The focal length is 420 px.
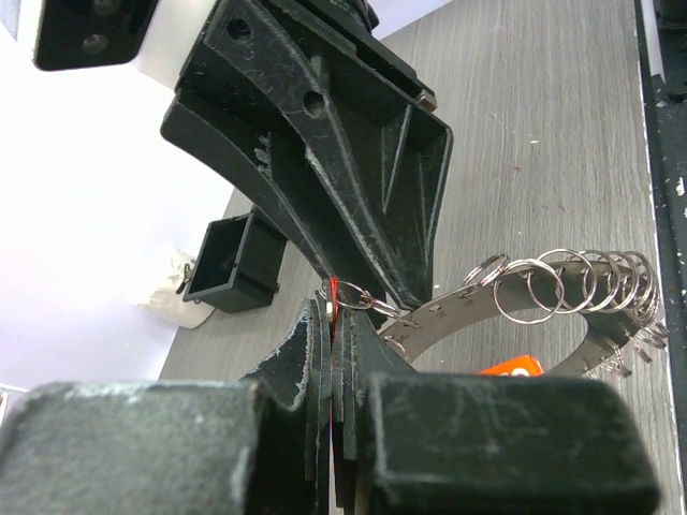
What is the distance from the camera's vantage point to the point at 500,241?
1.358 feet

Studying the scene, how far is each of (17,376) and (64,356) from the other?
0.200ft

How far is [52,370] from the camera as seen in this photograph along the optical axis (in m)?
0.619

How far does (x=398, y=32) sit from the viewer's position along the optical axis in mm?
739

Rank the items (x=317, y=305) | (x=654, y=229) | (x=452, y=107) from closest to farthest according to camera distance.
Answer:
(x=317, y=305) → (x=654, y=229) → (x=452, y=107)

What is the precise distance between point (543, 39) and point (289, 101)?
0.491 meters

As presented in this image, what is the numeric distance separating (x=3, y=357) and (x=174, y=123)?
2.008ft

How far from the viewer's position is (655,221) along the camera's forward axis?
0.334 meters

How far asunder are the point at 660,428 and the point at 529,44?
0.447 metres

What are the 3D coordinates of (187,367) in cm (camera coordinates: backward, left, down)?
(-67.4, 25.3, 17.3)

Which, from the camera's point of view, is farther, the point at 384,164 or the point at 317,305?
the point at 384,164

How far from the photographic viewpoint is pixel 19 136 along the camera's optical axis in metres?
0.625

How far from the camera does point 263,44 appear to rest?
0.134m

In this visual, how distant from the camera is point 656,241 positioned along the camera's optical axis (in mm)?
326

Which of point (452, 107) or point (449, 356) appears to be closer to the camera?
point (449, 356)

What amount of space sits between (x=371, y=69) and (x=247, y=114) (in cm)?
5.4

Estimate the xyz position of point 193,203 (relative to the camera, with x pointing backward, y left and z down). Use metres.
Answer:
(-0.830, 0.298, -0.112)

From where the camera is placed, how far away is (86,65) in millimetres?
156

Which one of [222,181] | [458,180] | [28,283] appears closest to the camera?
[458,180]

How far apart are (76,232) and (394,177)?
67.8cm

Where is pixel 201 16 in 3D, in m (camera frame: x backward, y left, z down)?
(-0.159, 0.055, -0.093)

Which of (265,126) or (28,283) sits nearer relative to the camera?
(265,126)

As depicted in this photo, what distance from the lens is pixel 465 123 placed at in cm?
52.1
